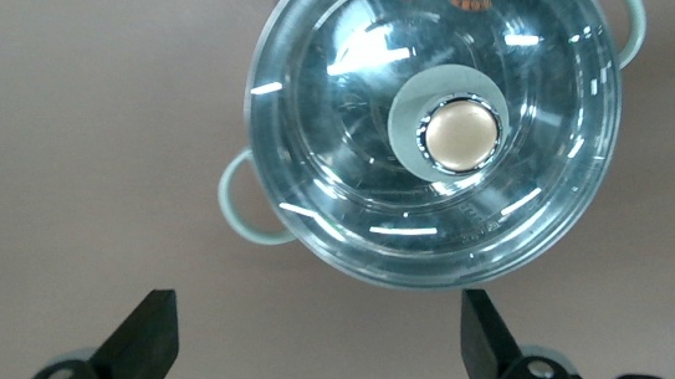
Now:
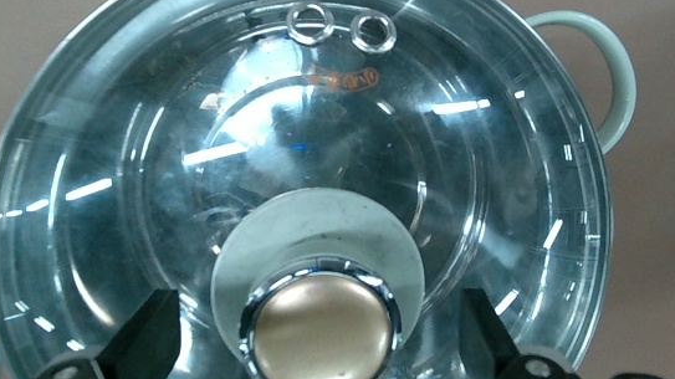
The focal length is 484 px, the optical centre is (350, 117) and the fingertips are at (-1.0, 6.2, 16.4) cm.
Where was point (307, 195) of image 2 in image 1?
[447, 67]
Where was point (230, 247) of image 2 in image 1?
[402, 94]
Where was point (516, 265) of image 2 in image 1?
[559, 128]
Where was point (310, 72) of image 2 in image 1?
out of view
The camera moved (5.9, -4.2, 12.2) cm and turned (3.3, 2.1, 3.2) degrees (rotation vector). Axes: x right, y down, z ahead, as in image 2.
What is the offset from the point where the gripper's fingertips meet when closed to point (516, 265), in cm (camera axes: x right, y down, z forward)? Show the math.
Same point in image 1: (559, 128)
Lens distortion: small
Corrected for the turn = (559, 128) rotated by (-3.3, -2.1, -3.2) degrees = (540, 145)
Disparity in y = 145 - 265 = -120 px
Pixels from centre = 145 - 117 = 28 px
Depth = (focal length * move down - pixels from centre * move ahead) / disparity = (484 * (-4.2) - 28 * 12.2) / (-120) = (-2032.8 - 341.6) / (-120) = -2374.4 / (-120) = 19.8 cm
Right of the camera = (x - centre x) * depth / focal length = (516 - 350) * 19.8 / 484 = 6.8 cm
Down from the camera = (y - centre y) * depth / focal length = (265 - 117) * 19.8 / 484 = 6.1 cm
From the fingertips = (right, down, depth) - fingertips = (6.8, 6.1, 19.8) - (-1.0, 6.2, 16.4) = (7.8, -0.1, 3.4) cm
Would closing now pinch that exact spot? no
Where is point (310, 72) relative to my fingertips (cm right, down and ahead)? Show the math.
Same point in image 1: out of view, so can't triangulate
Depth ≈ 18.7 cm
Right of the camera = (x - centre x) * depth / focal length = (310 - 350) * 18.7 / 484 = -1.5 cm
Down from the camera = (y - centre y) * depth / focal length = (72 - 117) * 18.7 / 484 = -1.7 cm
From the fingertips = (right, down, depth) - fingertips = (-1.5, -1.7, 18.7) - (-1.0, 6.2, 16.4) = (-0.5, -7.9, 2.3) cm
Would closing now pinch that exact spot? no
